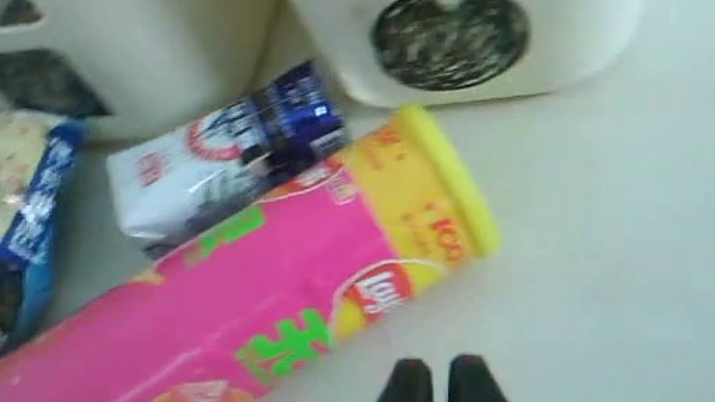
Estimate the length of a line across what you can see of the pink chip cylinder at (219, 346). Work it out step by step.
Actual size ~ 6.5 cm
Edge pixels: (163, 259), (253, 398)
Size in the image = sqrt((253 - 163)**2 + (398 - 259)**2) = 166 px
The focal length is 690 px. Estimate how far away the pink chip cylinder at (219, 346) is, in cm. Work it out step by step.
Depth = focal length * actual size / size in the image = 690 * 6.5 / 166 = 27.0 cm
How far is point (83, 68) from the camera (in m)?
0.317
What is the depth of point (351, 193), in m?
0.259
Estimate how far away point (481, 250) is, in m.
0.271
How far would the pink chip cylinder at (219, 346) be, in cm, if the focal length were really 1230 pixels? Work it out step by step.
Depth = focal length * actual size / size in the image = 1230 * 6.5 / 166 = 48.2 cm
